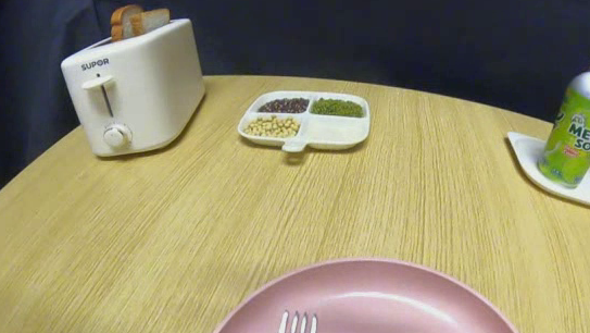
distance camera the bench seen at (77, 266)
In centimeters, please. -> That's 26 cm.
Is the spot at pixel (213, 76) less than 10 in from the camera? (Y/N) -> N
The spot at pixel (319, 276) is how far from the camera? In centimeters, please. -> Depth: 22 cm.
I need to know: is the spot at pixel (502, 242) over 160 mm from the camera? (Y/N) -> Y
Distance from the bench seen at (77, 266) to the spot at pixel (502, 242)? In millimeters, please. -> Approximately 383 mm.
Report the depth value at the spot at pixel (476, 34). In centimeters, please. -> Depth: 57 cm.
